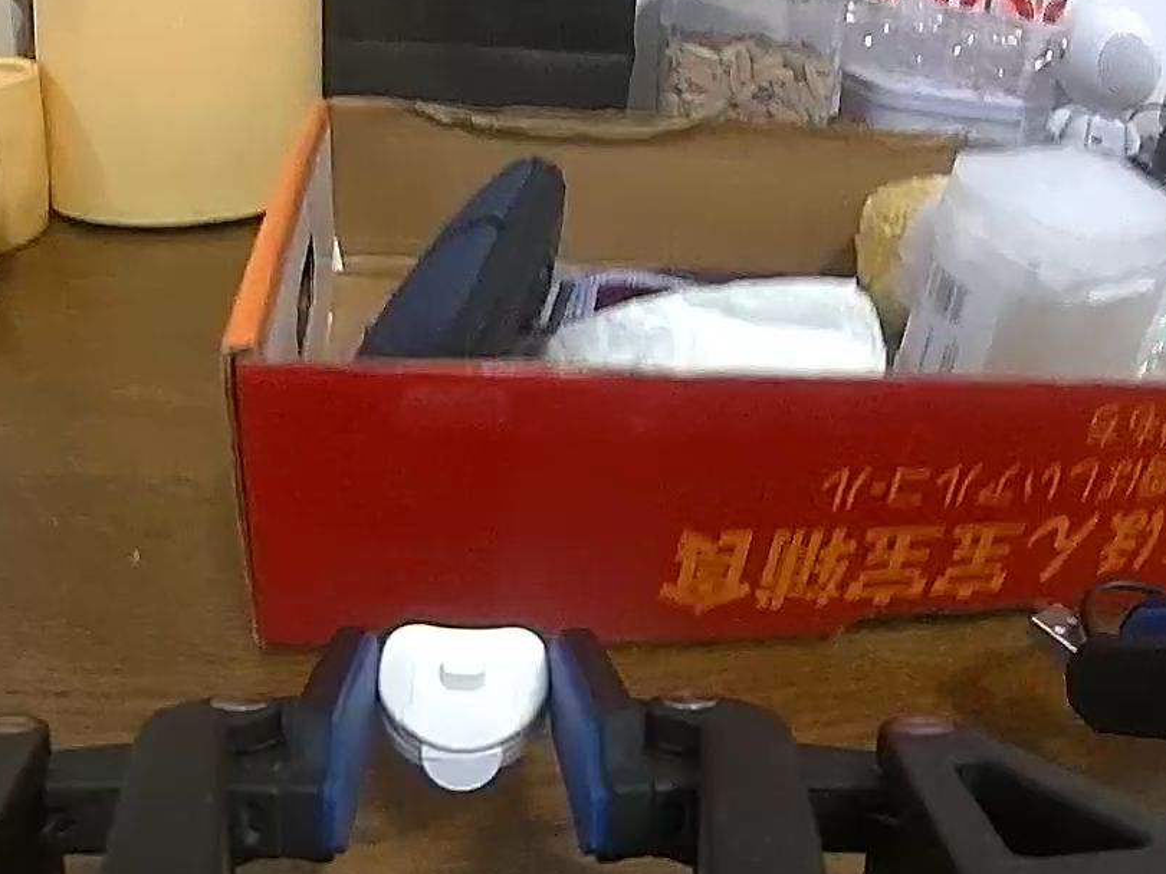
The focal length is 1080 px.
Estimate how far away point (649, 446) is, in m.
0.20
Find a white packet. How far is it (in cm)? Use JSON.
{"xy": [728, 331], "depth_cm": 25.0}
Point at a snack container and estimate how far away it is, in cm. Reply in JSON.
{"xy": [749, 51], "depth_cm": 55.4}
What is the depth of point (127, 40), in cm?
42.9
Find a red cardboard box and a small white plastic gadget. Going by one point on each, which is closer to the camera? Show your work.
Red cardboard box: pixel (821, 503), depth: about 21.0 cm
Small white plastic gadget: pixel (462, 700), depth: about 14.0 cm
Depths: 14.0 < 21.0
Answer: small white plastic gadget
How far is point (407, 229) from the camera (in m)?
0.41
